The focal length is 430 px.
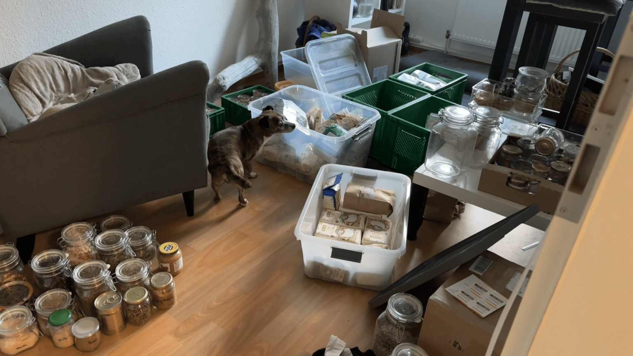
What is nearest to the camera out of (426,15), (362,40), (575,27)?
(575,27)

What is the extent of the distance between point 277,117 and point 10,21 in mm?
1341

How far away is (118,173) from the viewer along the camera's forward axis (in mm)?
1699

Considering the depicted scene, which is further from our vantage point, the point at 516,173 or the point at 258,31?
the point at 258,31

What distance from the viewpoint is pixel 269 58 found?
10.8 ft

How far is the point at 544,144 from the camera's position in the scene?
5.21 feet

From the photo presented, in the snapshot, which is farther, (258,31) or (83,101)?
(258,31)

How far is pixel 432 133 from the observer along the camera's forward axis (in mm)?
1811

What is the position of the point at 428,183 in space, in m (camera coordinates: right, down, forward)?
(0.45, 0.02, 1.72)

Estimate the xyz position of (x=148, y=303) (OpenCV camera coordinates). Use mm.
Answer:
(-594, 443, 1514)

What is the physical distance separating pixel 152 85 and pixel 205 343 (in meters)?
0.94

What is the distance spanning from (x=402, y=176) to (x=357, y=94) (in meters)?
0.90

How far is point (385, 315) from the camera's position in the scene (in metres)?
1.42

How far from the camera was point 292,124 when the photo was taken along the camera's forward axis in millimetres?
2180

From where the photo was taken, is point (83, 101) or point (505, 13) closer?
point (83, 101)

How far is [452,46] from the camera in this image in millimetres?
4305

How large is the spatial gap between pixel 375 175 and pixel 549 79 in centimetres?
192

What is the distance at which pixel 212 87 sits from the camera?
286 cm

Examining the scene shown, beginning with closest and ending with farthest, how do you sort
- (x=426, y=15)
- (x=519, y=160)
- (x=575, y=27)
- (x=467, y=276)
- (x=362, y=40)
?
(x=467, y=276)
(x=519, y=160)
(x=575, y=27)
(x=362, y=40)
(x=426, y=15)

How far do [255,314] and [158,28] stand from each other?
6.55ft

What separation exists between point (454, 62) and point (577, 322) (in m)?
3.88

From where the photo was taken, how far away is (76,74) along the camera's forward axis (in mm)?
2029

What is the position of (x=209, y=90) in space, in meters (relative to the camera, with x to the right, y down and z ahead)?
(-0.71, -0.59, 2.88)
